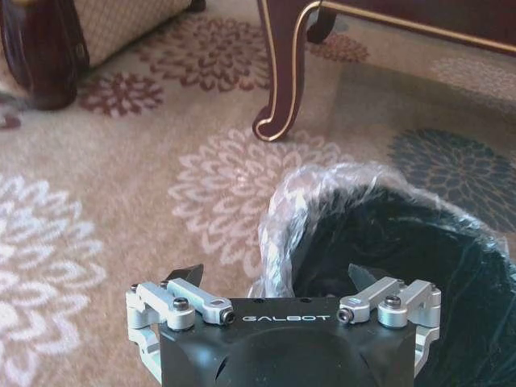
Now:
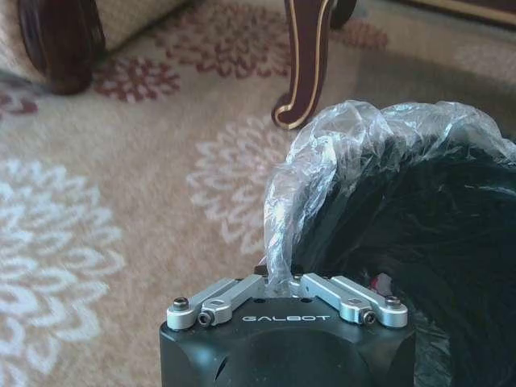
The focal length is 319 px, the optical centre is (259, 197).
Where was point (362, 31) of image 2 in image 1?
[342, 45]
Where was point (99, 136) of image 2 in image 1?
[82, 150]
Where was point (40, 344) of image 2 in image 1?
[19, 358]
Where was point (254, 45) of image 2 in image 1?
[237, 59]
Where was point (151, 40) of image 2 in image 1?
[136, 55]
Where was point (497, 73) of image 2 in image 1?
[471, 85]
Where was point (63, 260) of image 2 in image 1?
[44, 273]
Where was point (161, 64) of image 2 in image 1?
[145, 78]
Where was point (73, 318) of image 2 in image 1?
[53, 331]
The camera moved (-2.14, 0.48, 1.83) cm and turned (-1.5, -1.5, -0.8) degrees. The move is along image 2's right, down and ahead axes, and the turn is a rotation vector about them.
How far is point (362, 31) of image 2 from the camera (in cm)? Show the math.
Match in image 1: (342, 45)
Lens distortion: small
Without the rotation = (342, 45) rotated by (1.5, 1.5, 0.8) degrees = (354, 35)
Shift in x = 354 - 362 = -8 px, too small to triangulate
Estimated depth ~ 120.9 cm
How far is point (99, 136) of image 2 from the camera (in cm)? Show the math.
Match in image 1: (82, 150)
Lens distortion: small
Without the rotation = (82, 150) rotated by (1.5, 1.5, 0.8) degrees = (93, 140)
Shift in x = 93 - 99 = -6 px, too small to triangulate
Estimated depth ~ 65.1 cm
